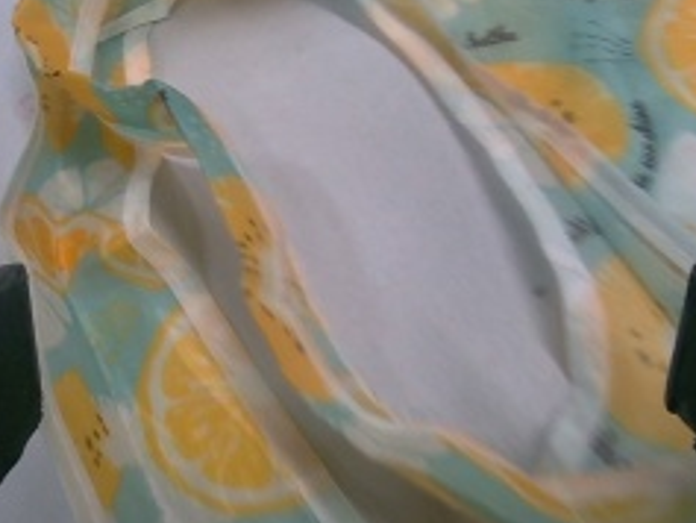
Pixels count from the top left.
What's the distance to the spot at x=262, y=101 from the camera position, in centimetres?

18.0

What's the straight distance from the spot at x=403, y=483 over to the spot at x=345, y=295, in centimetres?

4.4

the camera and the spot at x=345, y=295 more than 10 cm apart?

yes

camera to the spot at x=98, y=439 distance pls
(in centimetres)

13.7

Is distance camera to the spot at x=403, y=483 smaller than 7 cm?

no

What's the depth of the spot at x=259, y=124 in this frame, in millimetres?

176

